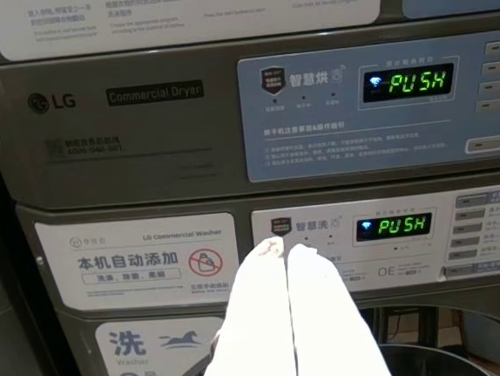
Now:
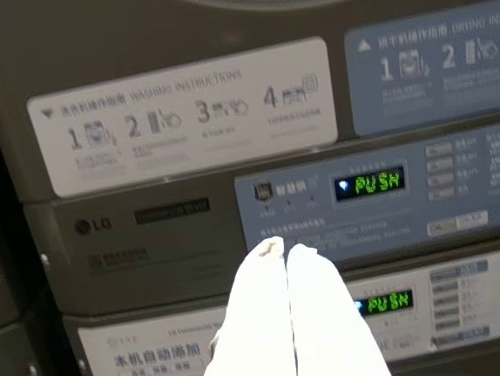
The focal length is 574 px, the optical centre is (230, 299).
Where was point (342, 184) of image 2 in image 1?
[374, 80]
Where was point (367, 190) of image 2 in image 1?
[402, 90]
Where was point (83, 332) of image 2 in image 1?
[40, 228]
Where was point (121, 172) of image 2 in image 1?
[90, 34]
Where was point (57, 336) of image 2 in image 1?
[10, 224]
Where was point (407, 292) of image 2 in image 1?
[425, 216]
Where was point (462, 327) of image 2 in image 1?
[477, 258]
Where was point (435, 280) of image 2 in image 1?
[461, 205]
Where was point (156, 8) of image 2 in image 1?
out of view
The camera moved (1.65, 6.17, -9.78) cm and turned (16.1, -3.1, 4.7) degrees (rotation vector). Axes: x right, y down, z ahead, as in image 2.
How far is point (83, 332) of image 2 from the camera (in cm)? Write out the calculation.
Same point in image 1: (40, 228)
Lens distortion: small
With the camera's turn undone = (40, 228) rotated by (-16.1, 3.1, -4.7) degrees = (74, 405)
Shift in y = 405 - 332 = 73 px
Pixels from centre = 405 - 299 = 106 px
Depth = (focal length * move down - pixels from centre * move ahead) / shift = (574 * 6.17 - 106 * (-9.78)) / 73 = (3541.58 - (-1036.68)) / 73 = 4578.26 / 73 = 62.7 cm
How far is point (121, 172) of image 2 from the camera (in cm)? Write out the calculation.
Same point in image 1: (90, 34)
Lens distortion: small
With the camera's turn undone = (90, 34) rotated by (-16.1, 3.1, -4.7) degrees = (119, 223)
Shift in y = 223 - 172 = 51 px
Pixels from centre = 223 - 299 = -76 px
Depth = (focal length * move down - pixels from centre * move ahead) / shift = (574 * 6.17 - (-76) * (-9.78)) / 51 = (3541.58 - 743.28) / 51 = 2798.3 / 51 = 54.9 cm
